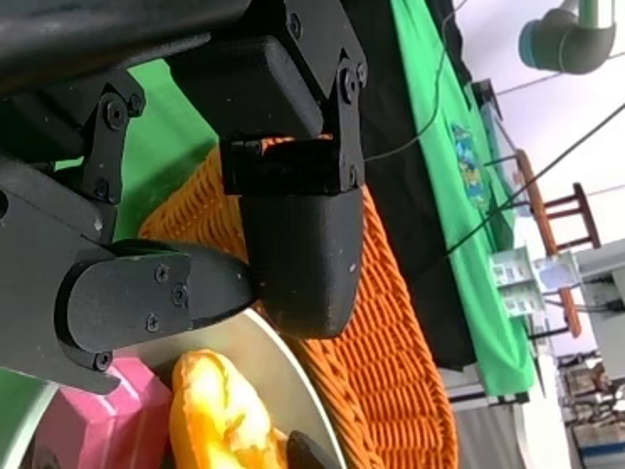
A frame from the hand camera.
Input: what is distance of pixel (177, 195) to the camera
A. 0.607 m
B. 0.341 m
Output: B
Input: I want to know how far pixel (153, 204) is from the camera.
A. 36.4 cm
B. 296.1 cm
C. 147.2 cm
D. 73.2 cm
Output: A
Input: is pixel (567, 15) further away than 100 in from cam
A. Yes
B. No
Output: B
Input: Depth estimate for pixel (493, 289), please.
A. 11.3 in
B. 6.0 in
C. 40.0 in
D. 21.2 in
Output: C
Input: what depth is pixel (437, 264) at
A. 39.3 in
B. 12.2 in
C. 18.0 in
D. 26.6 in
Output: A
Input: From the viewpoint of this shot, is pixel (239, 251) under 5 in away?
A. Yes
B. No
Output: B
